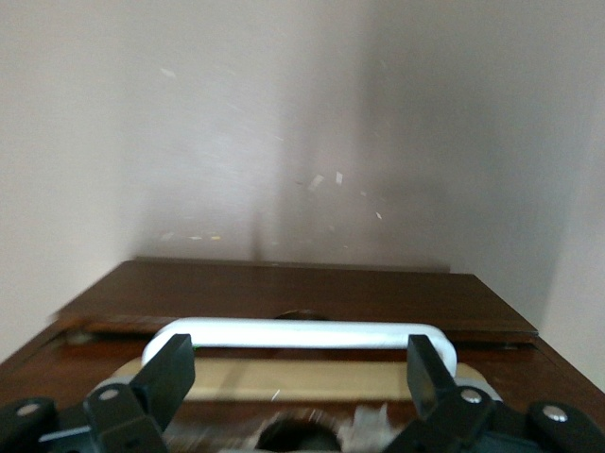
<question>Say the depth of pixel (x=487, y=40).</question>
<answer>~28.4 centimeters</answer>
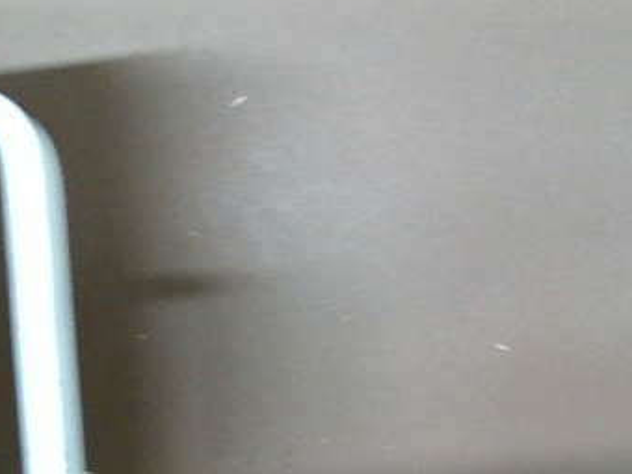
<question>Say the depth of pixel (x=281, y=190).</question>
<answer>~28.4 centimeters</answer>
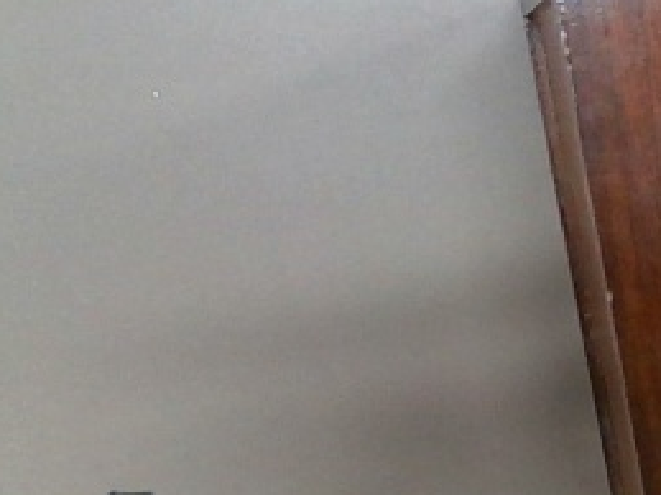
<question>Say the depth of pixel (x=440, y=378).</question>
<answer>~54.6 centimeters</answer>
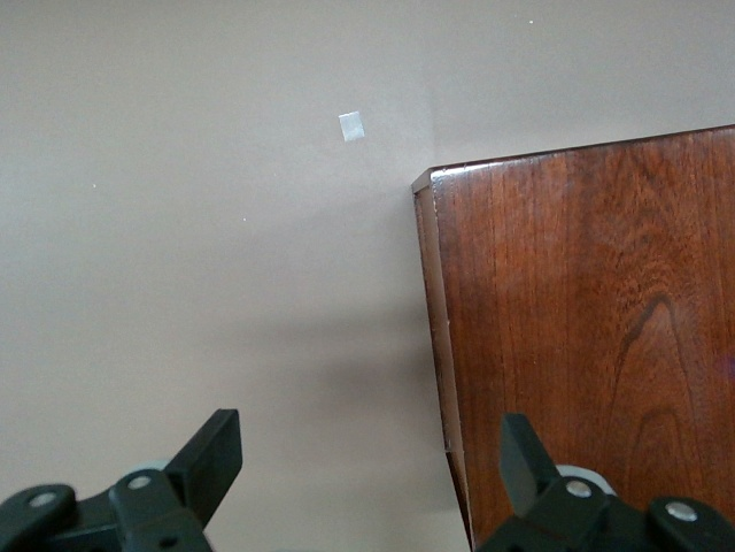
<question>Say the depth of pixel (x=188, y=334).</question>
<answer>~54.7 centimeters</answer>
